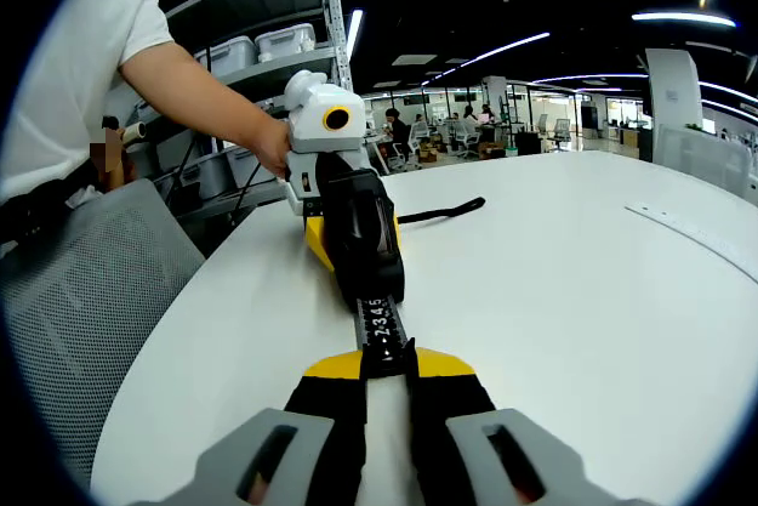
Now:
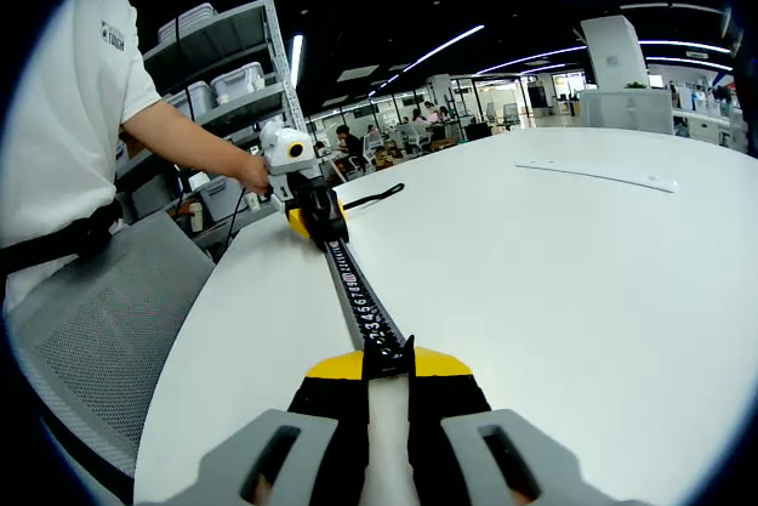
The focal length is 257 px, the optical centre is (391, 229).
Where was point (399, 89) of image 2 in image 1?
[453, 83]
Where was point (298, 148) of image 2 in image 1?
[342, 116]
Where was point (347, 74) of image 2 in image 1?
[403, 59]
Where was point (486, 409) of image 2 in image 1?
on the gripper
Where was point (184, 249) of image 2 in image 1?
[164, 229]
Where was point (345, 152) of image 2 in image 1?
[389, 136]
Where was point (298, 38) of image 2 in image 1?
[358, 13]
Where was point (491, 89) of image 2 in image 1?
[545, 100]
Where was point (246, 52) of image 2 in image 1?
[299, 15]
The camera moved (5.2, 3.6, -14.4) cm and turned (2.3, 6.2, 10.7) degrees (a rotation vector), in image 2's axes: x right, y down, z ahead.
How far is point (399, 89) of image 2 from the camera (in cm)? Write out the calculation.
In image 1: (453, 83)
Lens distortion: too large to triangulate
Estimated depth ≈ 518.3 cm
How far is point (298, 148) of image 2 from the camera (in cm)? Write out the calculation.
In image 1: (342, 116)
Lens distortion: too large to triangulate
Estimated depth ≈ 35.9 cm
